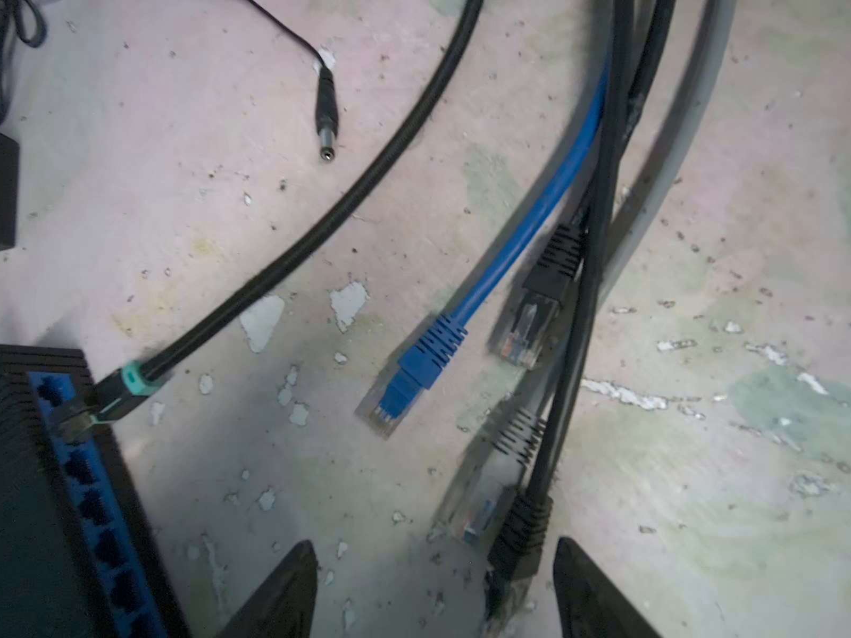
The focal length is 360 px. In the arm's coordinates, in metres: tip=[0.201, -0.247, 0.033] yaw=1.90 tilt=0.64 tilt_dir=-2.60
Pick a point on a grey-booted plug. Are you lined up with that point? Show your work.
Grey-booted plug: at (516, 437)
Spot straight below the gripper: (439, 526)
Offset right in the picture: about 0.024 m
Offset up in the picture: about 0.028 m
Picture right, in the arm's axes = (cos(yaw), sin(yaw)) = (cos(1.90), sin(1.90)) = (-0.323, 0.946)
Picture up, in the arm's axes = (-sin(yaw), cos(yaw)) = (-0.946, -0.323)
Move = offset right * picture right + offset up * picture up = 0.024 * (-0.323, 0.946) + 0.028 * (-0.946, -0.323) = (-0.034, 0.014) m
Target = tip + move = (0.201, -0.247) + (-0.034, 0.014) = (0.167, -0.233) m
Distance to move = sqrt((-0.034)^2 + 0.014^2) = 0.037 m
Lined up (within 0.02 m)? 0.037 >= 0.02, so no
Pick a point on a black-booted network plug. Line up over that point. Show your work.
Black-booted network plug: at (523, 529)
Spot straight below the gripper: (439, 526)
Offset right in the picture: about 0.026 m
Offset up in the picture: about 0.004 m
Picture right, in the arm's axes = (cos(yaw), sin(yaw)) = (cos(1.90), sin(1.90)) = (-0.323, 0.946)
Picture up, in the arm's axes = (-sin(yaw), cos(yaw)) = (-0.946, -0.323)
Move = offset right * picture right + offset up * picture up = 0.026 * (-0.323, 0.946) + 0.004 * (-0.946, -0.323) = (-0.012, 0.023) m
Target = tip + move = (0.201, -0.247) + (-0.012, 0.023) = (0.189, -0.224) m
Distance to move = sqrt((-0.012)^2 + 0.023^2) = 0.026 m
Lined up before the move (within 0.02 m)? 0.026 >= 0.02, so no
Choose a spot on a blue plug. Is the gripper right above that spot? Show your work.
Blue plug: at (411, 371)
Spot straight below the gripper: (439, 526)
Offset right in the picture: about -0.007 m
Offset up in the picture: about 0.047 m
Picture right, in the arm's axes = (cos(yaw), sin(yaw)) = (cos(1.90), sin(1.90)) = (-0.323, 0.946)
Picture up, in the arm's axes = (-sin(yaw), cos(yaw)) = (-0.946, -0.323)
Move = offset right * picture right + offset up * picture up = -0.007 * (-0.323, 0.946) + 0.047 * (-0.946, -0.323) = (-0.042, -0.022) m
Target = tip + move = (0.201, -0.247) + (-0.042, -0.022) = (0.159, -0.269) m
Distance to move = sqrt((-0.042)^2 + (-0.022)^2) = 0.047 m
Lined up (within 0.02 m)? 0.047 >= 0.02, so no
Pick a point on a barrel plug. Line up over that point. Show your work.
Barrel plug: at (326, 123)
Spot straight below the gripper: (439, 526)
Offset right in the picture: about -0.041 m
Offset up in the picture: about 0.134 m
Picture right, in the arm's axes = (cos(yaw), sin(yaw)) = (cos(1.90), sin(1.90)) = (-0.323, 0.946)
Picture up, in the arm's axes = (-sin(yaw), cos(yaw)) = (-0.946, -0.323)
Move = offset right * picture right + offset up * picture up = -0.041 * (-0.323, 0.946) + 0.134 * (-0.946, -0.323) = (-0.114, -0.082) m
Target = tip + move = (0.201, -0.247) + (-0.114, -0.082) = (0.087, -0.329) m
Distance to move = sqrt((-0.114)^2 + (-0.082)^2) = 0.140 m
Lined up before the move (within 0.02 m)? 0.140 >= 0.02, so no
